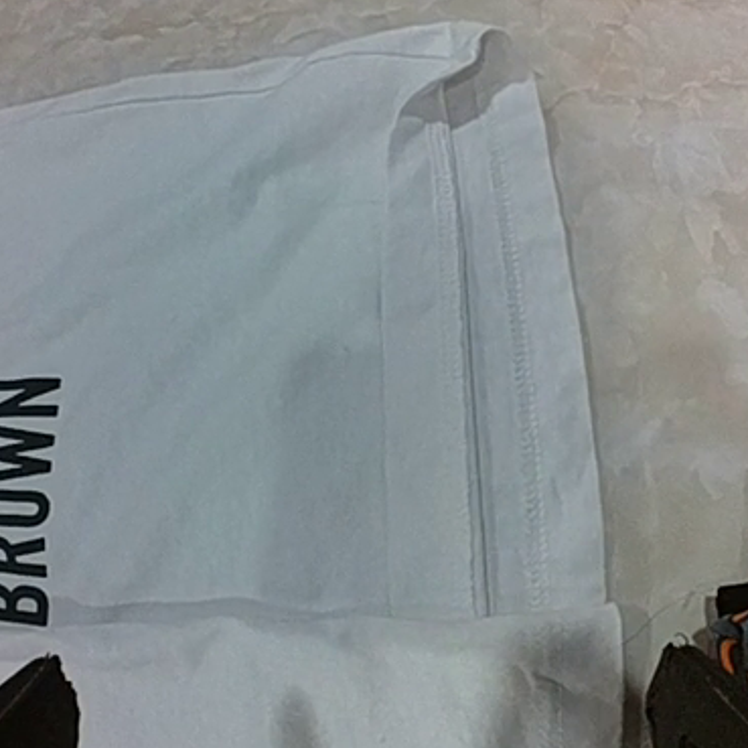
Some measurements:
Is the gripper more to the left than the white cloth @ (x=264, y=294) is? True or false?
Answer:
false
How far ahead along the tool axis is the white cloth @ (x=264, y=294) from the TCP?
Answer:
6.4in
